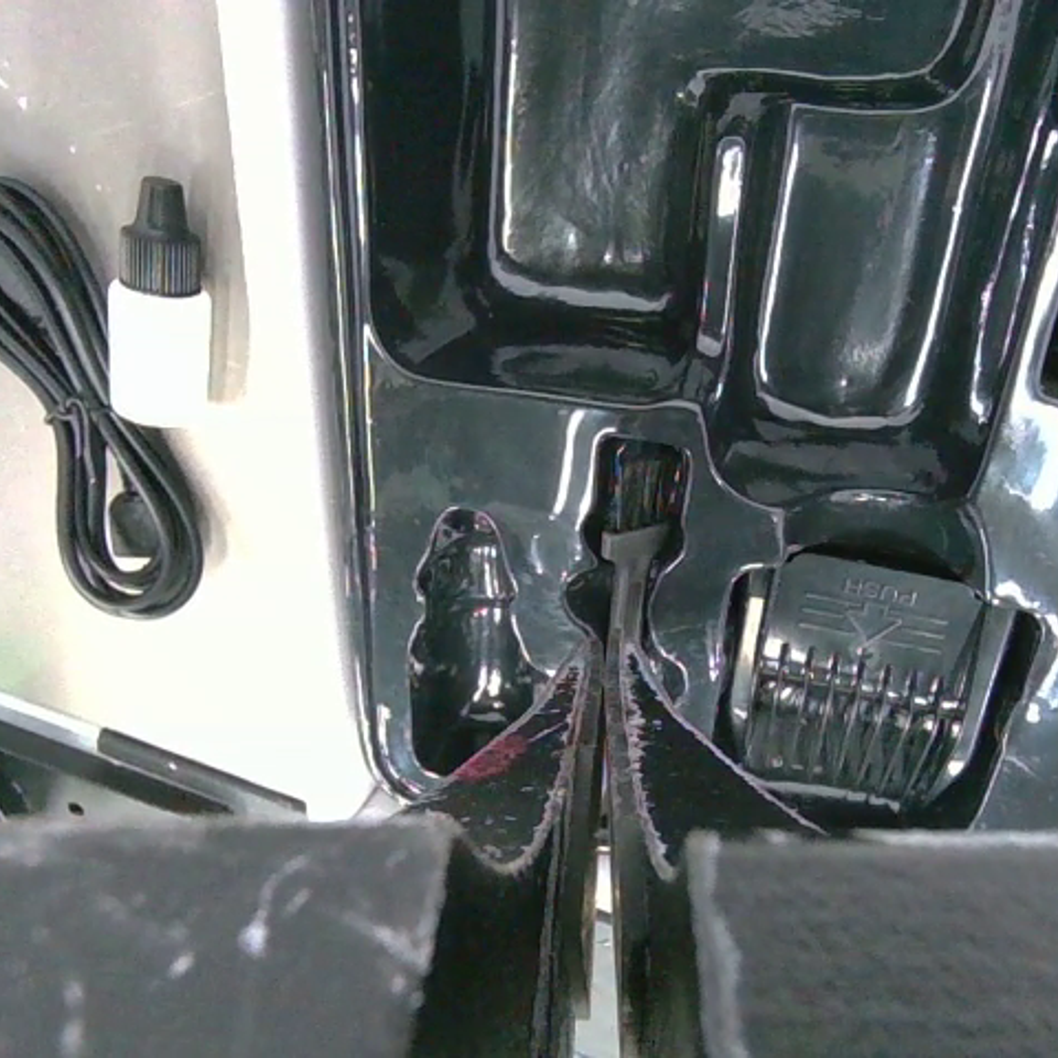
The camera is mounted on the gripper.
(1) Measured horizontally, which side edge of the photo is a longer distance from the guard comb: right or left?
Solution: left
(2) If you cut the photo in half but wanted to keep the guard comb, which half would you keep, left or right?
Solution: right
